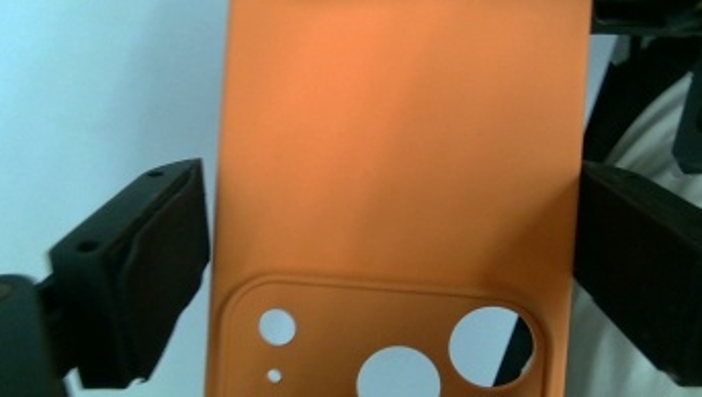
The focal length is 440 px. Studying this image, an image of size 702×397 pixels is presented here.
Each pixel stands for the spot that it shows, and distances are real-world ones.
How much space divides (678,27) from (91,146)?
21.8 centimetres

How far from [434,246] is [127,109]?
0.17 m

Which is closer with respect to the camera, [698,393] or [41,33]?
[41,33]

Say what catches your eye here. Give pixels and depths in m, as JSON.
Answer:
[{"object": "case", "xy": [400, 144], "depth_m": 0.082}]

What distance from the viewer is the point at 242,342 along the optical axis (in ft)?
0.28

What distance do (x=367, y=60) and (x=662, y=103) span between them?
12.63 inches

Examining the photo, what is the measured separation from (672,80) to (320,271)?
1.168 ft

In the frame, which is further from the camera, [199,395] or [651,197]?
[199,395]

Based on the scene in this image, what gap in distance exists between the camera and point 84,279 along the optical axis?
6.2cm

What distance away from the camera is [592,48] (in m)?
0.23

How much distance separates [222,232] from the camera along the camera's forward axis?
0.09 meters

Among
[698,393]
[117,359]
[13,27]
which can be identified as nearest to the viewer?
[117,359]

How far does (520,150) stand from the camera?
8.2 centimetres

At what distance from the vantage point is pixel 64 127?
192 millimetres

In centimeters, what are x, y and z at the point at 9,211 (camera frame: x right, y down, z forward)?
(-14.6, 0.6, 19.0)

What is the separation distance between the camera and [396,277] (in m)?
0.08

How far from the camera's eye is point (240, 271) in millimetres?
85

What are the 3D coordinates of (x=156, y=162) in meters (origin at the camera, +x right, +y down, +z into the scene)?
(-0.087, -0.016, 0.200)
